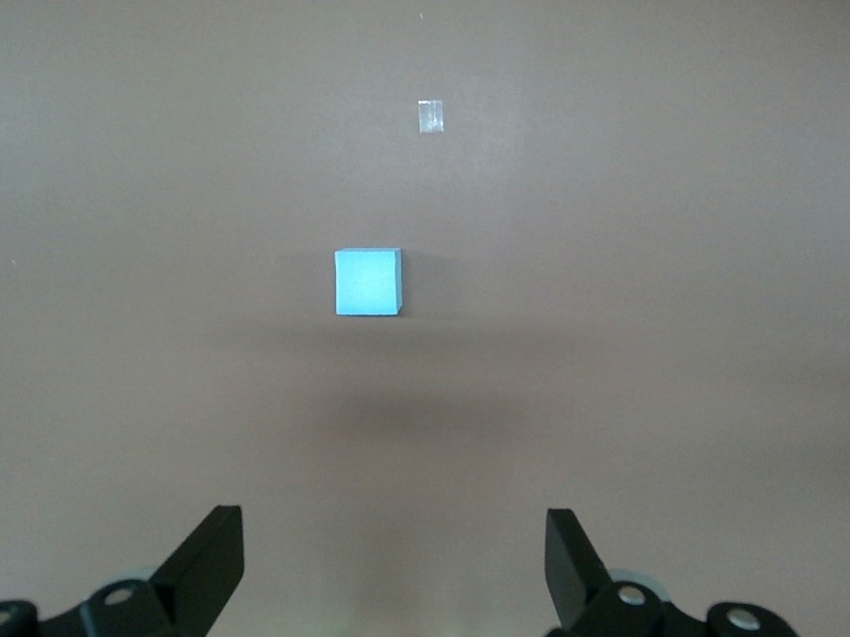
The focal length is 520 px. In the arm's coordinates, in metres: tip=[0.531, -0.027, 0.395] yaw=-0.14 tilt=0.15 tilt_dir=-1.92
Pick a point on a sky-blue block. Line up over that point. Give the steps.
Sky-blue block: at (367, 271)
Going straight down, the gripper lands at: (431, 295)
Gap right in the picture: about -0.059 m
Gap up in the picture: about 0.035 m
Picture right, in the arm's axes = (cos(yaw), sin(yaw)) = (cos(-0.14), sin(-0.14)) = (0.990, -0.140)
Picture up, in the arm's axes = (-sin(yaw), cos(yaw)) = (0.140, 0.990)
Move = gap right * picture right + gap up * picture up = -0.059 * (0.990, -0.140) + 0.035 * (0.140, 0.990) = (-0.054, 0.043) m
Target = tip + move = (0.531, -0.027) + (-0.054, 0.043) = (0.477, 0.016) m
Distance to move = sqrt((-0.054)^2 + 0.043^2) = 0.069 m
Lined up already (within 0.02 m)? 0.069 >= 0.02, so no
